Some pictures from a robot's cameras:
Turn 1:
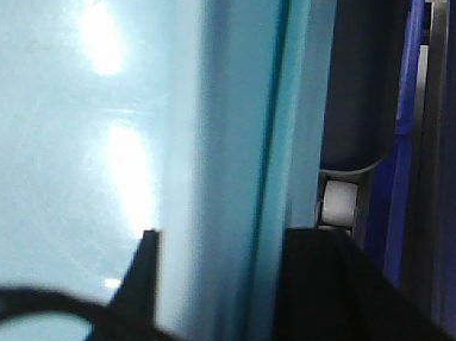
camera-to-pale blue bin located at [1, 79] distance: 189 millimeters
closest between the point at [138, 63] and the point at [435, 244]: The point at [138, 63]
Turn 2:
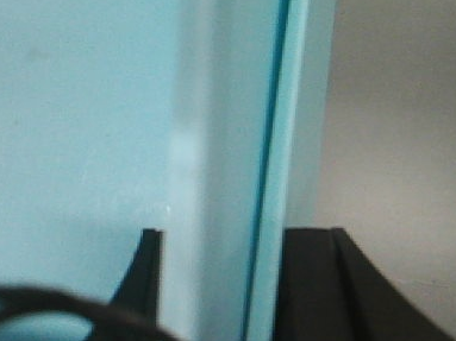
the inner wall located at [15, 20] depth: 179 millimeters
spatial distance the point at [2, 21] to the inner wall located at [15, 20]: 5 millimeters
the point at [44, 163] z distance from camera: 181 millimeters
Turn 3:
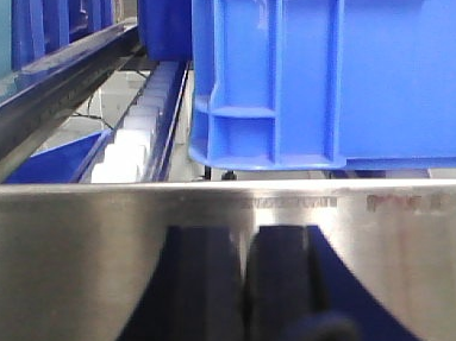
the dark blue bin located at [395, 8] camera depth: 251 millimeters
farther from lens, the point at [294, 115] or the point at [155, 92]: The point at [155, 92]
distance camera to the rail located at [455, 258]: 225 millimeters
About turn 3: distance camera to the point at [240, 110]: 262 millimeters
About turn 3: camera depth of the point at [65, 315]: 222 millimeters
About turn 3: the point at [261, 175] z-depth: 271 millimeters
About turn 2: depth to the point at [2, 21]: 180 millimeters
